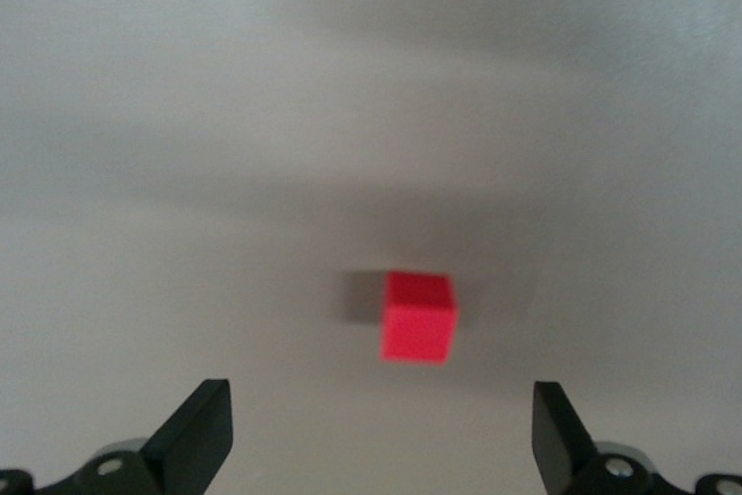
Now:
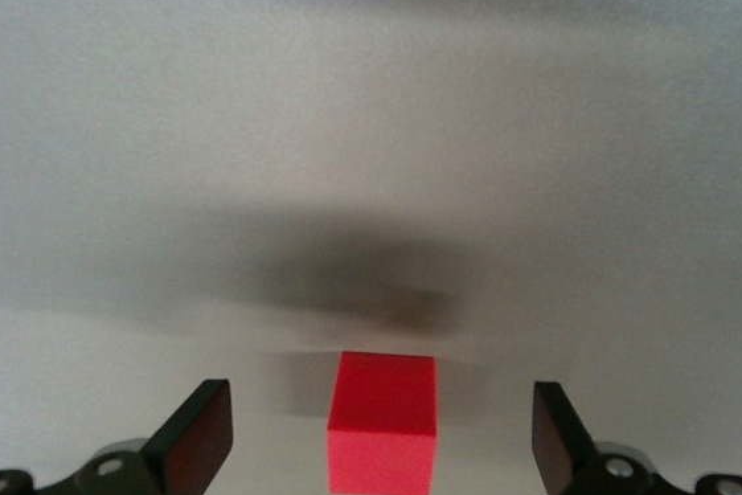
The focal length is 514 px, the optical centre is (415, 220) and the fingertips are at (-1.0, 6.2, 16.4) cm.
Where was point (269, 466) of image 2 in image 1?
[317, 369]
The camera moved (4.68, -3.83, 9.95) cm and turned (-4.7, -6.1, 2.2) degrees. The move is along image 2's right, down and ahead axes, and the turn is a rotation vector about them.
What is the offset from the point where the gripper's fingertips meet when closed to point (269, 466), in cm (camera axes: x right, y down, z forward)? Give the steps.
Match in image 1: (317, 369)
Lens distortion: small
Corrected for the turn = (317, 369) rotated by (4.7, 6.1, -2.2) degrees = (379, 325)
Parallax in y = 325 - 466 = -141 px
Pixels from centre = 325 - 220 = 105 px
Depth = (focal length × move down - pixels from centre × move ahead) / parallax = (514 × (-3.83) - 105 × 9.95) / (-141) = (-1968.62 - 1044.75) / (-141) = -3013.37 / (-141) = 21.4 cm
Right of the camera = (x - centre x) × depth / focal length = (269 - 415) × 21.4 / 514 = -6.1 cm
Down from the camera = (y - centre y) × depth / focal length = (466 - 220) × 21.4 / 514 = 10.2 cm
Offset = (right, down, depth) - fingertips = (-6.1, 10.2, 21.4) - (-1.0, 6.2, 16.4) = (-5.1, 4.0, 5.0) cm
Between the fingers? no
